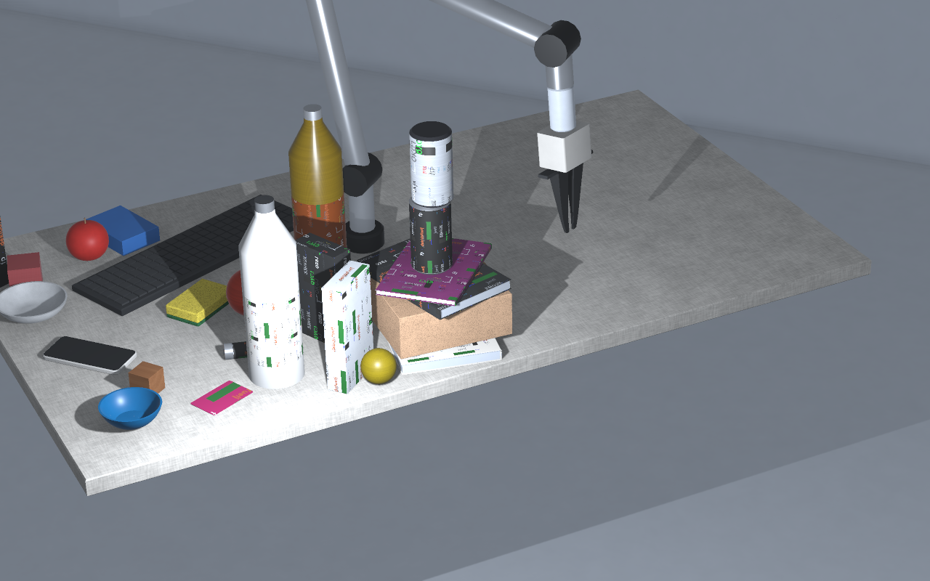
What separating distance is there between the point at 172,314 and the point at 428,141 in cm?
56.4

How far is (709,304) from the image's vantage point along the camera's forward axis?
3.670m

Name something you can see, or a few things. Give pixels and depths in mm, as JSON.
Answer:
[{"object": "bottle", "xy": [317, 180], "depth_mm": 3648}, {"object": "battery", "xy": [235, 350], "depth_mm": 3535}]

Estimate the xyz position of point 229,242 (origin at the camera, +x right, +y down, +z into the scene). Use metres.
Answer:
(-0.409, -0.083, 3.851)

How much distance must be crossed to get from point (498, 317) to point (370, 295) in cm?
21.9

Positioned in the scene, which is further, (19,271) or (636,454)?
(636,454)

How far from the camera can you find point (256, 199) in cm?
335.5

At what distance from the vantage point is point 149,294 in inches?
145.97

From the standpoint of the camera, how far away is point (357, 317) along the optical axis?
3430mm

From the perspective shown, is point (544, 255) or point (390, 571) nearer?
point (544, 255)

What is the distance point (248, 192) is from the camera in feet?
13.296

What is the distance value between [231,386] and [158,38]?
12.236 feet

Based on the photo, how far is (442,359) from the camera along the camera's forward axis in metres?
3.503

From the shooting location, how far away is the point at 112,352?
356.0cm

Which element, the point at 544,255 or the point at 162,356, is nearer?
the point at 162,356

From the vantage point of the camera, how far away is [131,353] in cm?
355.7

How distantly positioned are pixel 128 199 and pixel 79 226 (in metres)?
2.289

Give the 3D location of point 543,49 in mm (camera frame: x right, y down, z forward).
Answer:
(124, -383, 3519)
